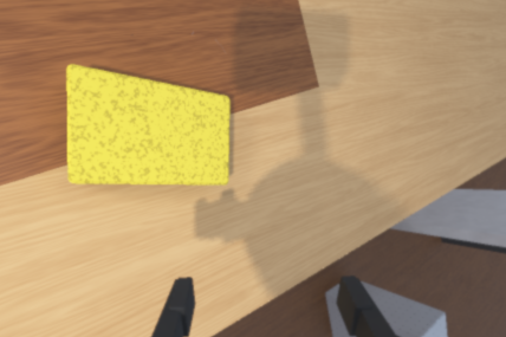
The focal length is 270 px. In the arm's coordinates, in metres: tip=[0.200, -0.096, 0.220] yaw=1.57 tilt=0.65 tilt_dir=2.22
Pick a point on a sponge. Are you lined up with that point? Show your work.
Sponge: pixel (144, 131)
Going straight down, the gripper lands at: (178, 236)
Gap right in the image ~ -0.029 m
Gap up in the image ~ 0.081 m
Image right, in the arm's axes = (cos(yaw), sin(yaw)) = (cos(1.57), sin(1.57)) = (0.001, 1.000)
Image up, in the arm's axes = (-sin(yaw), cos(yaw)) = (-1.000, 0.001)
Move = gap right * image right + gap up * image up = -0.029 * (0.001, 1.000) + 0.081 * (-1.000, 0.001) = (-0.081, -0.029) m
Target = tip + move = (0.200, -0.096) + (-0.081, -0.029) = (0.119, -0.125) m
Length of the move = sqrt((-0.081)**2 + (-0.029)**2) = 0.086 m
Lined up (within 0.02 m)? 0.086 >= 0.02, so no
